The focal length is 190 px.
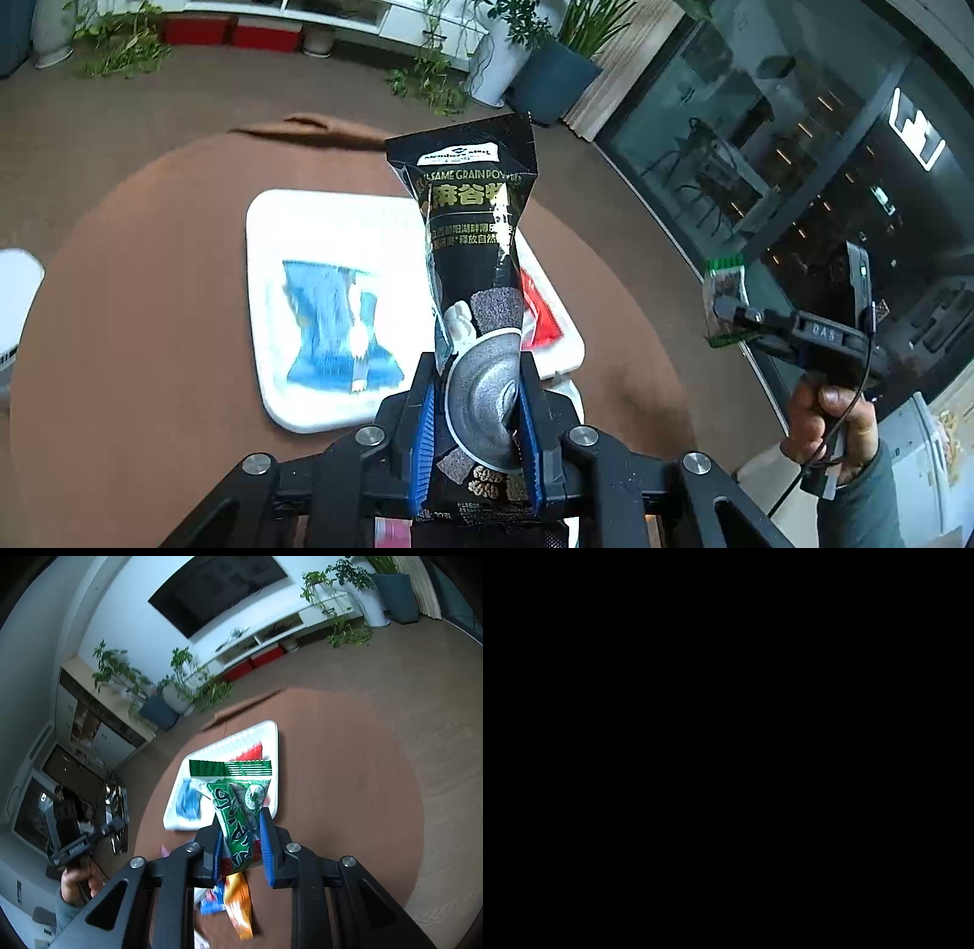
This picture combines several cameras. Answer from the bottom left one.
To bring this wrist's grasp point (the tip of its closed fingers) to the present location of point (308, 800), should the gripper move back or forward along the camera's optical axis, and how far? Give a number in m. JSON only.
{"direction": "forward", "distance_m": 0.108}

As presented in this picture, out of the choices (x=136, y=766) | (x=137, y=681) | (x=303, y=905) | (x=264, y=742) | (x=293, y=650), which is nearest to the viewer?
(x=303, y=905)

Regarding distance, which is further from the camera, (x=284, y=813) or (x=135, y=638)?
(x=135, y=638)

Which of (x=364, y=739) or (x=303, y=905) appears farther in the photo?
(x=364, y=739)

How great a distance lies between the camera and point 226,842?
0.09 meters

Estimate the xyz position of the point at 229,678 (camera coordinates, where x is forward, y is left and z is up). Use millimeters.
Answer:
(1933, 136, 976)

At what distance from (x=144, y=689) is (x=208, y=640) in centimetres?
110.7

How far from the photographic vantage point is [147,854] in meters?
0.40

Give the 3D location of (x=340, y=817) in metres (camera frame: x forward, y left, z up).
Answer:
(0.196, -0.120, -0.064)

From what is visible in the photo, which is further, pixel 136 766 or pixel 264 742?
pixel 136 766

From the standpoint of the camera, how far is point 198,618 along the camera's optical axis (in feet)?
4.81

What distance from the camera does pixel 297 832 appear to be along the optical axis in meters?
0.22

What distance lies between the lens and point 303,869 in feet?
0.21

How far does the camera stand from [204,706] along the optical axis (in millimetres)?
2062

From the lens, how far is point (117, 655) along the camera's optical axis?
1787mm

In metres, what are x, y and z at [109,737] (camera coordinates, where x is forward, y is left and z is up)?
(2.877, 2.540, 0.528)

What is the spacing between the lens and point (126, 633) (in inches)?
60.94

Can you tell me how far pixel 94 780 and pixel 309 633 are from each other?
5400 mm

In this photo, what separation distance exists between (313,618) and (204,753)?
1.59m

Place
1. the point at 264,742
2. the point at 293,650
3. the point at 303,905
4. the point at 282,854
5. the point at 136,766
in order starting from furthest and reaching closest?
the point at 136,766 → the point at 293,650 → the point at 264,742 → the point at 282,854 → the point at 303,905

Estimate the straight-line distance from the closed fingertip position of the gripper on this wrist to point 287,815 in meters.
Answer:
0.14

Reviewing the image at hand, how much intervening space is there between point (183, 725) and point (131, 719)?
116.4 cm

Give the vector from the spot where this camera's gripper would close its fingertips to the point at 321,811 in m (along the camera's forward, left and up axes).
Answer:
(0.087, -0.101, -0.023)

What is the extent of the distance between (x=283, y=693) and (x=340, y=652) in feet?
3.97

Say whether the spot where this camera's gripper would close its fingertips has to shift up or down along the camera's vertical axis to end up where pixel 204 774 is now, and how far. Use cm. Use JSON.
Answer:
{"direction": "up", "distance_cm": 3.1}

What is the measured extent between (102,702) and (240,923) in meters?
3.17

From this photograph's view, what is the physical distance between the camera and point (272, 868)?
7.0 centimetres
